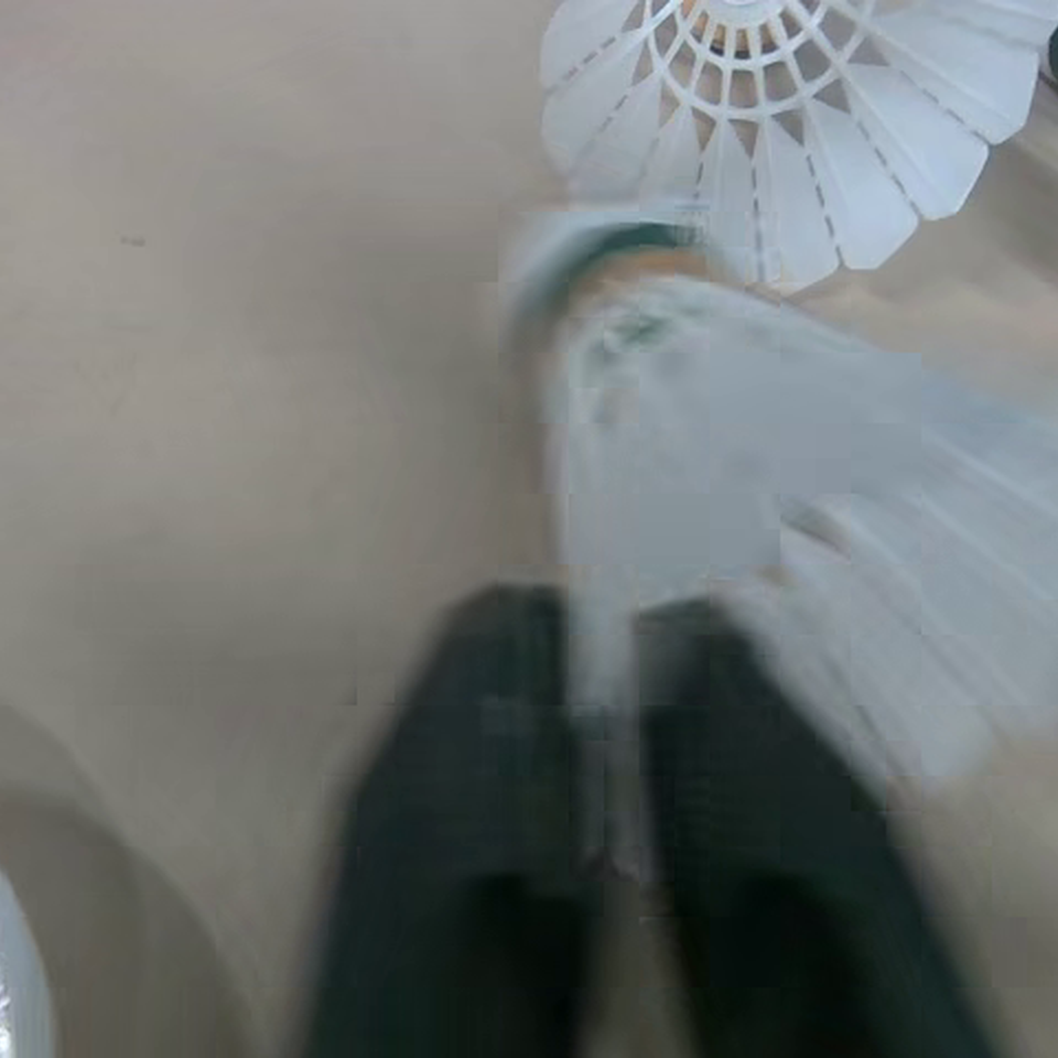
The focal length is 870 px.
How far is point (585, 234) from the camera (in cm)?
12.6
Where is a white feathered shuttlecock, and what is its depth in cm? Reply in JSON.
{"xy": [818, 126], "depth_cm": 13.6}
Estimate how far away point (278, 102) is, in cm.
14.2
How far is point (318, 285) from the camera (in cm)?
12.4
